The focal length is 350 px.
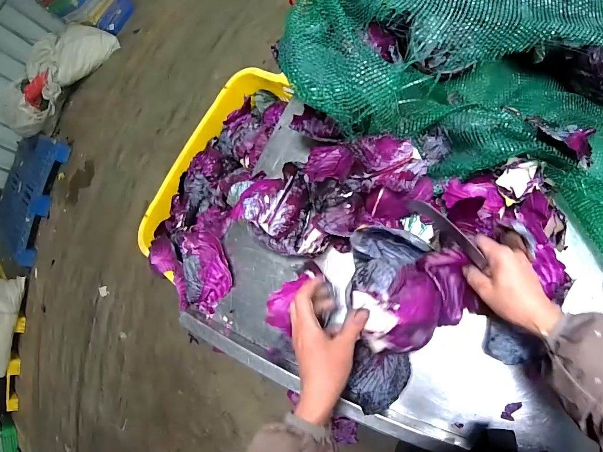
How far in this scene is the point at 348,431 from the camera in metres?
1.14

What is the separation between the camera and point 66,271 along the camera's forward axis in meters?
1.95

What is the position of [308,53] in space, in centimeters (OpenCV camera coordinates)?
(0.0, -21.7, 40.2)

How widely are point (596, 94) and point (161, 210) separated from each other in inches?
39.84

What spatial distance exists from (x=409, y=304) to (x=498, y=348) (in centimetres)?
13.0

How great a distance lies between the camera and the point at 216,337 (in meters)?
0.48

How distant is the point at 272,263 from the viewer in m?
0.51

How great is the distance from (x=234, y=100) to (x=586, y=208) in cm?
87.8

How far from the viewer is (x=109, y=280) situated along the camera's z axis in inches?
70.19

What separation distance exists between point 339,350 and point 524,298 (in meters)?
0.19

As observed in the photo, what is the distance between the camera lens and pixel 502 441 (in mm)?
286

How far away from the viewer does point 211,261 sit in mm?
540

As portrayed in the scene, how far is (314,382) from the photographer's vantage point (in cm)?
32.4

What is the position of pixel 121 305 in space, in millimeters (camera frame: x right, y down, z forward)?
(-987, 390, 1671)

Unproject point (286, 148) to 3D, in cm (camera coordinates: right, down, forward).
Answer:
(-2.6, -12.4, 55.6)

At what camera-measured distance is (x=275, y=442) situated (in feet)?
0.95
